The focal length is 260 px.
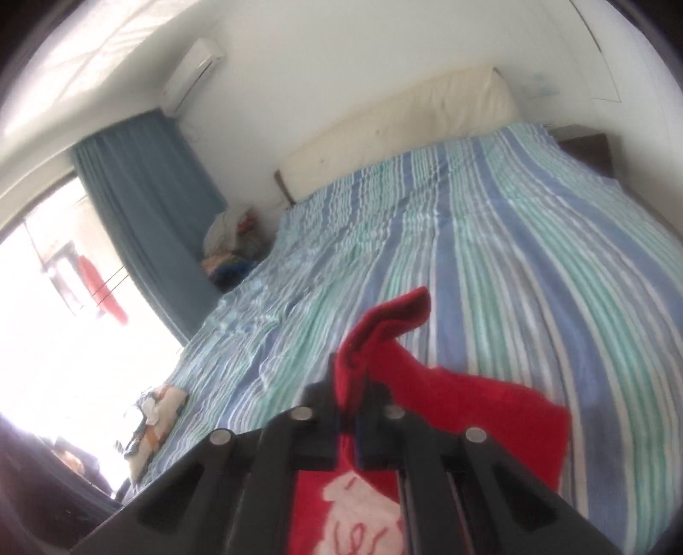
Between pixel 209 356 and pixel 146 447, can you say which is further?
pixel 209 356

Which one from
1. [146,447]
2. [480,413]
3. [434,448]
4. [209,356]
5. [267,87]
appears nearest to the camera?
[434,448]

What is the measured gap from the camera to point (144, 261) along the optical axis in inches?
58.74

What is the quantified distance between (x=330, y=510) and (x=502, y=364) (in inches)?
12.35

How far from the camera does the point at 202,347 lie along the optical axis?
3.300ft

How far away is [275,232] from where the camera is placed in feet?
7.217

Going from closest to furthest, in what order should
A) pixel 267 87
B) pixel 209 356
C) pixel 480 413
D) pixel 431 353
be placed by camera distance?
pixel 480 413
pixel 431 353
pixel 209 356
pixel 267 87

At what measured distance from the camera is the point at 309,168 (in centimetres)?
156.5

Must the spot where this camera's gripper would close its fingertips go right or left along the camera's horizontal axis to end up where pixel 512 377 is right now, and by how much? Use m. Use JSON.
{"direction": "right", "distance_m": 0.225}

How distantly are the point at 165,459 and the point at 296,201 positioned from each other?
1.707 meters

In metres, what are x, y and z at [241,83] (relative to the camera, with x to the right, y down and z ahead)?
(-0.754, -1.538, 1.359)

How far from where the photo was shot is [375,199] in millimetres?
1223

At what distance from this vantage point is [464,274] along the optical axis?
1.660 feet

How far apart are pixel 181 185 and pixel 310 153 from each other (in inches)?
49.11

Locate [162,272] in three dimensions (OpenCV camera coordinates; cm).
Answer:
(-133.1, -15.2, 159.2)

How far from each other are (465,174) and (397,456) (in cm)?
114.9

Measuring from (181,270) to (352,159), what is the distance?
1.455 m

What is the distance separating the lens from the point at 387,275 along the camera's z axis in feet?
2.277

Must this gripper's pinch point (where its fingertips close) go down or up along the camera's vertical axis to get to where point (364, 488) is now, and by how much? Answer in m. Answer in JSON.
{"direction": "down", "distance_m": 0.224}

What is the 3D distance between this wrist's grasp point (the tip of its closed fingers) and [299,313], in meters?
0.667

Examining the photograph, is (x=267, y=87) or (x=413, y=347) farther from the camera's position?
(x=267, y=87)

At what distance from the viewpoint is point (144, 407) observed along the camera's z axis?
25.38 inches

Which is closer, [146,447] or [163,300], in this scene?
[146,447]

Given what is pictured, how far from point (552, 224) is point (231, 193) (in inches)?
92.83

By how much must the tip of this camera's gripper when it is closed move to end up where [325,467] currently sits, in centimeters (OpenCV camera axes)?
(-0.7, 1.8, -6.0)

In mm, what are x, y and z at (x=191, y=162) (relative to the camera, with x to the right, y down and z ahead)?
(-1411, -1204, 1900)

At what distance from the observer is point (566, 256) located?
14.21 inches
